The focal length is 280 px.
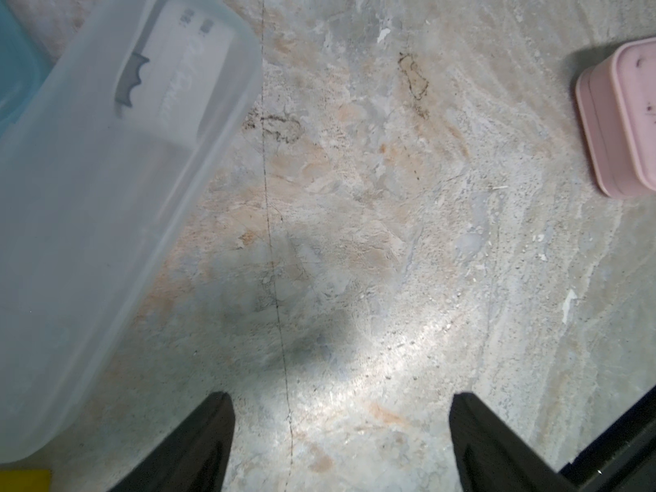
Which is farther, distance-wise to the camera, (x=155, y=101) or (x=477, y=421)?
(x=155, y=101)

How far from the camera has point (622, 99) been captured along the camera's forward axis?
15.6 centimetres

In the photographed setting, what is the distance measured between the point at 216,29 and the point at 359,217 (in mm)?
121

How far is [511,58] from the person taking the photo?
182 mm

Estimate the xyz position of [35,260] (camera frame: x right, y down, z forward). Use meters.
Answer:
(-0.138, 0.007, 0.138)

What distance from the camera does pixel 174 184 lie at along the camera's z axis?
0.480 ft

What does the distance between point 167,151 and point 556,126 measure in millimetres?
245

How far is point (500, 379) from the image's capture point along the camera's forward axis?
16.6 centimetres

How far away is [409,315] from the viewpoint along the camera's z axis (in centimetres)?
16.4

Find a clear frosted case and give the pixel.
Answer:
[81,212]

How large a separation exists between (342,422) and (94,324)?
0.444 feet

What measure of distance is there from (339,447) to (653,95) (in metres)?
0.27

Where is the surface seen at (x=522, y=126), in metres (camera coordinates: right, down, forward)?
(0.133, -0.076, 0.180)

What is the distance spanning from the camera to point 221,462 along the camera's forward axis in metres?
0.09

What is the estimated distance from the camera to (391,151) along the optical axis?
0.555ft

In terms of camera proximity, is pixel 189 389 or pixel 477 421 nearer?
pixel 477 421

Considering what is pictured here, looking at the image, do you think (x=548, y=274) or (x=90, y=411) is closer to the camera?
(x=90, y=411)

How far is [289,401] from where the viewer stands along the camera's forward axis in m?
0.15
